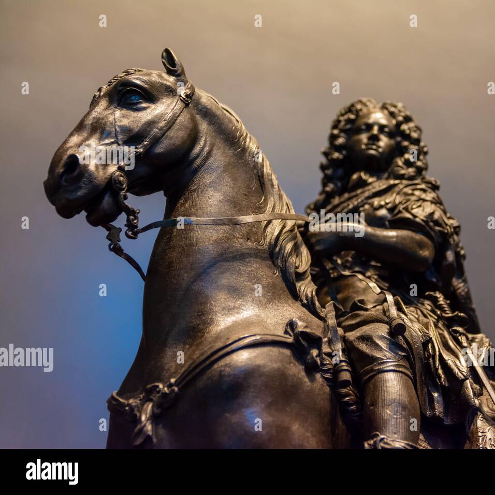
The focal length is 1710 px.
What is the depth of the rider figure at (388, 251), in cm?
147.7
